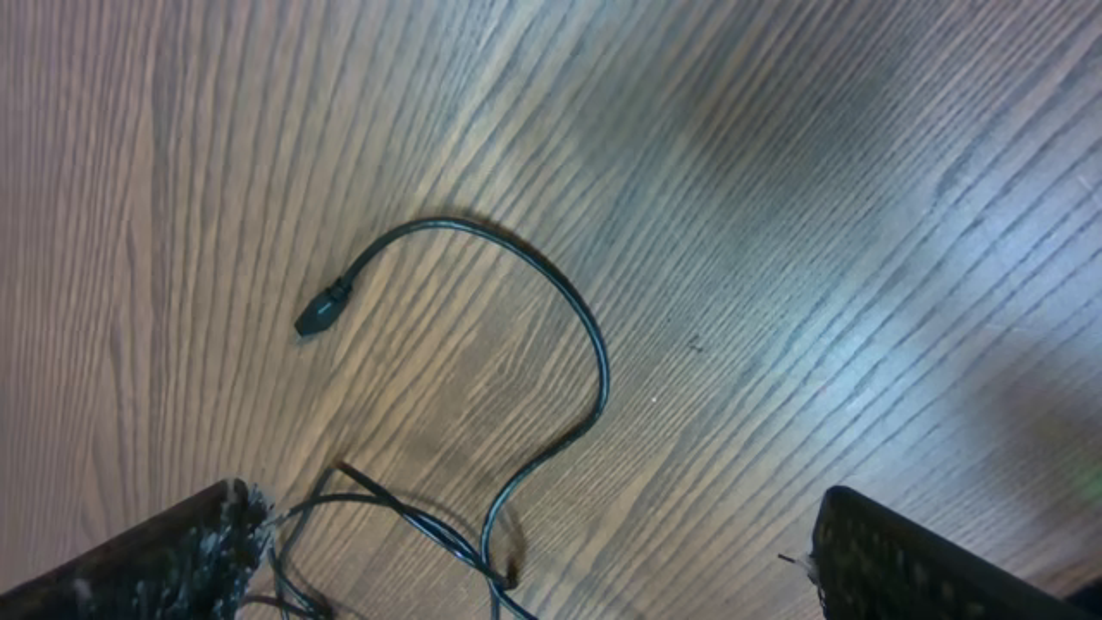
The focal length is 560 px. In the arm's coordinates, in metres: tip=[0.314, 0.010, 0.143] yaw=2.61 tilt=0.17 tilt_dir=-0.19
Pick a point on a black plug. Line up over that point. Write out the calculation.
Black plug: at (328, 303)
Where the gripper would land: (608, 219)
Offset right in the picture ≈ -0.133 m
Offset up in the picture ≈ -0.050 m
Picture right, in the arm's axes = (cos(yaw), sin(yaw)) = (cos(2.61), sin(2.61)) = (-0.862, 0.507)
Picture up, in the arm's axes = (-sin(yaw), cos(yaw)) = (-0.507, -0.862)
Move = offset right × picture right + offset up × picture up = -0.133 × (-0.862, 0.507) + (-0.050) × (-0.507, -0.862) = (0.140, -0.024) m
Goal = tip + move = (0.314, 0.010) + (0.140, -0.024) = (0.454, -0.014) m
Distance to move = √(0.140² + (-0.024)²) = 0.142 m
Lined up before the move (within 0.02 m)? 0.142 ≥ 0.02, so no
